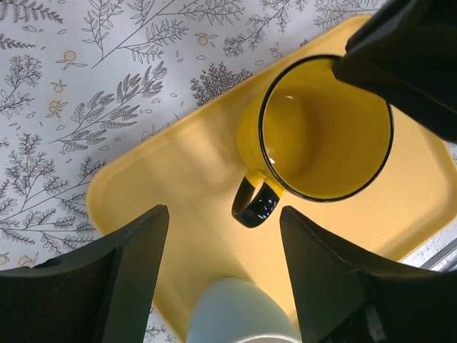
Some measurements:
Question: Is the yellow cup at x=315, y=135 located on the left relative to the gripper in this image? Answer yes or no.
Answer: No

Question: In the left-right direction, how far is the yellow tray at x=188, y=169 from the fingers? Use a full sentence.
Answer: The side offset from the fingertips to the yellow tray works out to 3.2 cm left.

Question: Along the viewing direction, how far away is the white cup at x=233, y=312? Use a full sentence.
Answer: The estimated depth of the white cup at x=233, y=312 from the camera is 17.1 cm.

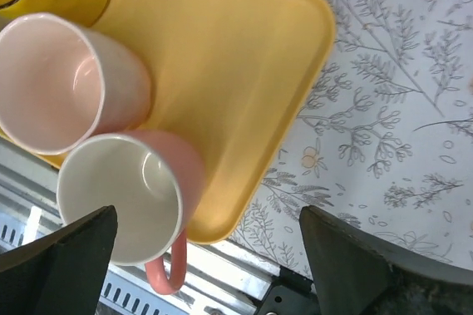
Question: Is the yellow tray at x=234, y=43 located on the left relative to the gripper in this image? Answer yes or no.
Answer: No

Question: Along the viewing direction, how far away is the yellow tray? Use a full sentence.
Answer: The estimated depth of the yellow tray from the camera is 25.7 cm.

